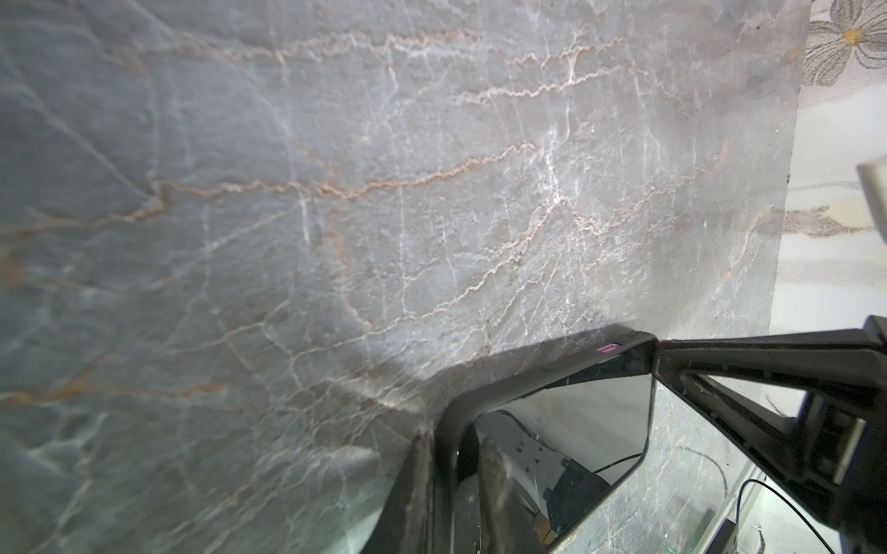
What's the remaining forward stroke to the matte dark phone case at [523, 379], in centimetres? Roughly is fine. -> Approx. 3 centimetres.
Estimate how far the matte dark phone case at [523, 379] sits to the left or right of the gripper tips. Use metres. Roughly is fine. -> For the matte dark phone case at [523, 379]: 0.03 metres right.
